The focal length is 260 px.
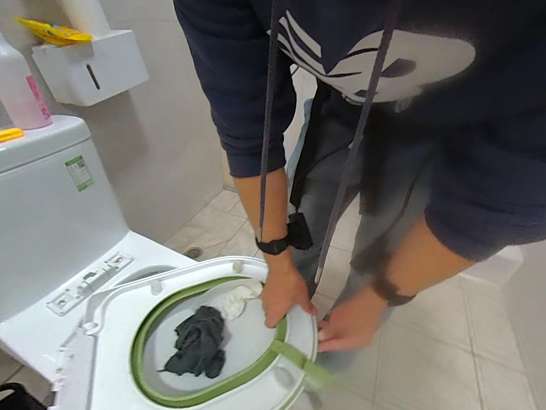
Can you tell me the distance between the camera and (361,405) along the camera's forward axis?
76.0cm

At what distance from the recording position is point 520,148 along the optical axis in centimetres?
20.4

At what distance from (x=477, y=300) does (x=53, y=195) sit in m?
1.40

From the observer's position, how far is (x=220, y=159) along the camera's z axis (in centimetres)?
151.1

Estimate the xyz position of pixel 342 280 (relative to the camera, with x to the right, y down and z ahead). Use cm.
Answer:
(28.0, 30.7, 104.9)

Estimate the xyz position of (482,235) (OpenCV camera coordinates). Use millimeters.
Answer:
(204, 30, 253)

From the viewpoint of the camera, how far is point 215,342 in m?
0.47

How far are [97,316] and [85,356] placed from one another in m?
0.08

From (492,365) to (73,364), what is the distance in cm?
117.2

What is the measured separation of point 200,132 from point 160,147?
0.29 meters

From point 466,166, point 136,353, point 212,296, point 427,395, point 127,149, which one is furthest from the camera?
point 127,149

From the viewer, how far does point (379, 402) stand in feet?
2.51

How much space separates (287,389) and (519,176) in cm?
42.4

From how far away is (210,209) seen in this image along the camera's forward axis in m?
1.45

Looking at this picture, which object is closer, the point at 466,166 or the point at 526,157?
the point at 526,157

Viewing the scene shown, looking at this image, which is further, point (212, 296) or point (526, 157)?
point (212, 296)

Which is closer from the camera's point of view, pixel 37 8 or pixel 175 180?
pixel 37 8

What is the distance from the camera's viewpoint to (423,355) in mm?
859

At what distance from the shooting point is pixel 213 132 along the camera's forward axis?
1.42m

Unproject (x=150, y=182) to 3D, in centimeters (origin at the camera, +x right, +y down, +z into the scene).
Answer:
(-53.6, -9.8, 111.1)

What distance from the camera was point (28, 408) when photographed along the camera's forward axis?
0.58 meters

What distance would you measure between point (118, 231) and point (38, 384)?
0.64 meters

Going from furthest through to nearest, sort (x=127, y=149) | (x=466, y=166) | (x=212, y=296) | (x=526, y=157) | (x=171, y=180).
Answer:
(x=171, y=180), (x=127, y=149), (x=212, y=296), (x=466, y=166), (x=526, y=157)
